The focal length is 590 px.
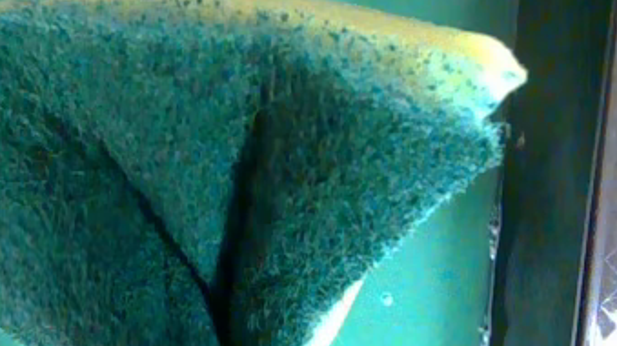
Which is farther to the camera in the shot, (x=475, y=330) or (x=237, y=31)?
(x=475, y=330)

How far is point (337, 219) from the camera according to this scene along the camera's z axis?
0.066m

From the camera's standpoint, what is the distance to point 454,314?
216 millimetres

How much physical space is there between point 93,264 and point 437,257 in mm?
163

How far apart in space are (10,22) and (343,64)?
0.036 meters

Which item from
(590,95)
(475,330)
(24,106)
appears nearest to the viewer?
(24,106)

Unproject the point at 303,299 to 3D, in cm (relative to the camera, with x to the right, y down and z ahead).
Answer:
(-0.1, 1.5, 6.8)

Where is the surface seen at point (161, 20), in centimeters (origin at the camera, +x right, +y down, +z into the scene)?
(-1.6, -1.6, 6.2)

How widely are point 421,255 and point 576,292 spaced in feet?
0.160

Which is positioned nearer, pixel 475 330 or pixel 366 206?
pixel 366 206

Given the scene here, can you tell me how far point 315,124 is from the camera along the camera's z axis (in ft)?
0.212

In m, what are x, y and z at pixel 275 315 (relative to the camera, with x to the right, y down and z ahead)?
(-0.004, 0.017, 0.069)

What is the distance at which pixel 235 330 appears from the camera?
70 millimetres

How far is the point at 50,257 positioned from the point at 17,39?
0.082ft

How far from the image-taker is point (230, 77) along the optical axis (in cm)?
6.4

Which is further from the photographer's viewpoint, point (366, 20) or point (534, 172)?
point (534, 172)

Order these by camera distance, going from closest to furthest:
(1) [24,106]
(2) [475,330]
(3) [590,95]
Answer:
(1) [24,106], (3) [590,95], (2) [475,330]

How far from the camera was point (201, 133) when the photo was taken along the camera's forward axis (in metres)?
0.065

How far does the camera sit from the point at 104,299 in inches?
2.64

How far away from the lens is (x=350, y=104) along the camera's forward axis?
0.209ft

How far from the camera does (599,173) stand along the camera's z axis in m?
0.178
